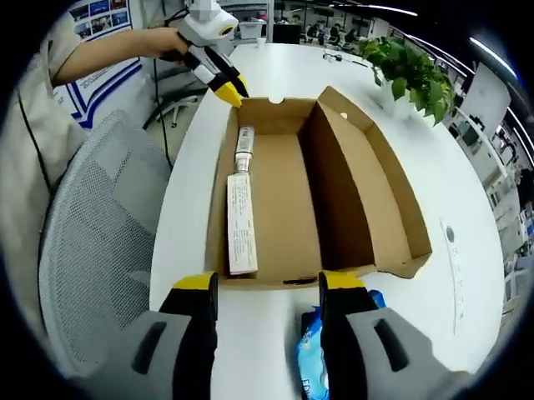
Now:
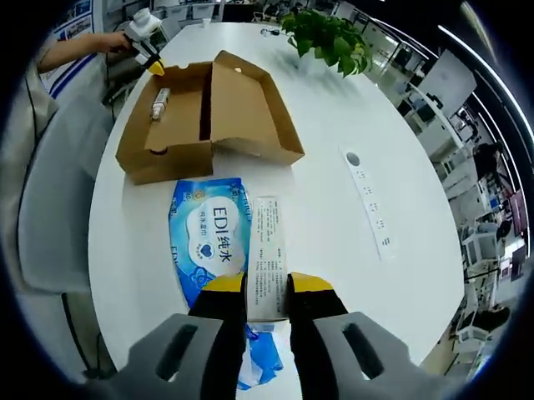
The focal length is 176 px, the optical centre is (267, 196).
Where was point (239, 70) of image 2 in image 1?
[345, 116]
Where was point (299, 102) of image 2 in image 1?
[402, 161]
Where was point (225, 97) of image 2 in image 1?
[360, 170]
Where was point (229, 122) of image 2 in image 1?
[379, 221]
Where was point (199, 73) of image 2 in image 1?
[298, 113]
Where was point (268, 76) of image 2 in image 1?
[376, 128]
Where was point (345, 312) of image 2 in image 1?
on the gripper
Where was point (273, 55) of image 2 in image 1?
[352, 88]
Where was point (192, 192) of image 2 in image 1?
hidden
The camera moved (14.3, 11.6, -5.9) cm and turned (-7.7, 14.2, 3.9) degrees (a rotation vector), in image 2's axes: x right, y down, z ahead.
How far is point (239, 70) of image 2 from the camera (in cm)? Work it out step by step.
Same point in image 1: (345, 116)
Lens distortion: too large to triangulate
Estimated depth ≈ 37.0 cm
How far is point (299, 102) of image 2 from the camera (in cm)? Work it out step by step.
Same point in image 1: (402, 161)
Lens distortion: too large to triangulate
Estimated depth ≈ 44.8 cm
